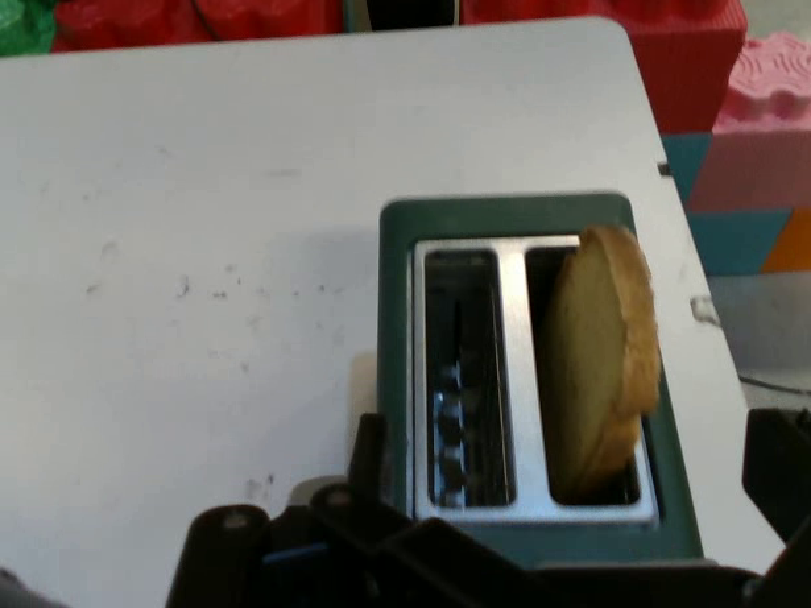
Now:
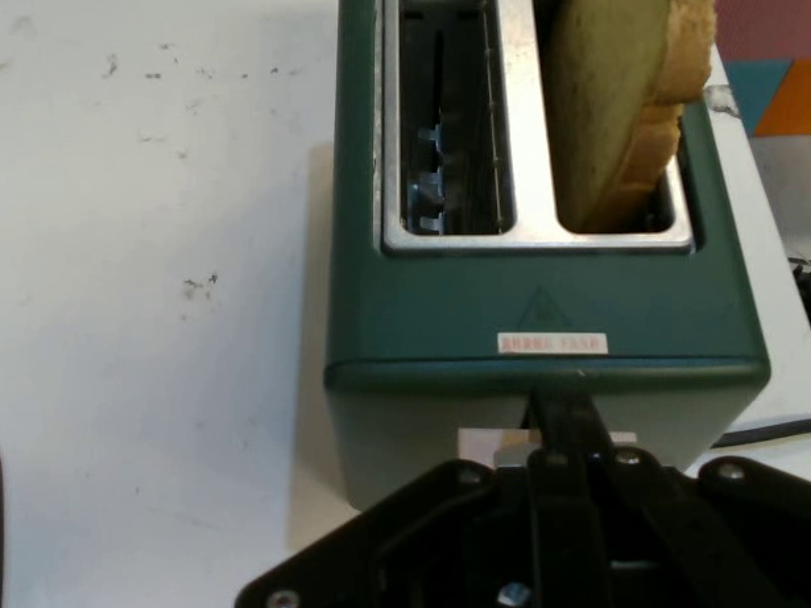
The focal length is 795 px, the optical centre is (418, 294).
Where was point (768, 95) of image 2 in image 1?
[770, 240]
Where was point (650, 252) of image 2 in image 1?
[623, 525]
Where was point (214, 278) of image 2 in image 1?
[271, 479]
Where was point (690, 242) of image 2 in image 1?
[654, 515]
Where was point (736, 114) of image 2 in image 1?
[718, 323]
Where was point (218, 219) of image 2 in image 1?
[274, 426]
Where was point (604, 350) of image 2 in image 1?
out of view
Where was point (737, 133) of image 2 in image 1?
[719, 343]
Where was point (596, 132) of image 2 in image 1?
[580, 412]
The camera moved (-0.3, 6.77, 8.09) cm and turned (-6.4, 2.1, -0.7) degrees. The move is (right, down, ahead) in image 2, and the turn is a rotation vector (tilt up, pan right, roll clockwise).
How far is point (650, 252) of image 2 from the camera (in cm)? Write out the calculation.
In image 1: (623, 525)
Lens distortion: small
Without the rotation = (623, 525) rotated by (6.4, -2.1, 0.7) degrees = (585, 432)
Parallax in y = 432 − 252 = 180 px
Pixels from centre = 432 − 294 = 138 px
Depth = (focal length × move down − pixels from centre × move ahead) ÷ parallax = (795 × 6.77 − 138 × 8.09) ÷ 180 = (5382.15 − 1116.42) ÷ 180 = 4265.73 ÷ 180 = 23.7 cm
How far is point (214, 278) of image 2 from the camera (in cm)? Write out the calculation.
In image 1: (271, 479)
Lens distortion: small
Without the rotation = (271, 479) rotated by (6.4, -2.1, 0.7) degrees = (242, 386)
Parallax in y = 386 − 278 = 108 px
Pixels from centre = 386 − 294 = 92 px
Depth = (focal length × move down − pixels from centre × move ahead) ÷ parallax = (795 × 6.77 − 92 × 8.09) ÷ 108 = (5382.15 − 744.28) ÷ 108 = 4637.87 ÷ 108 = 42.9 cm
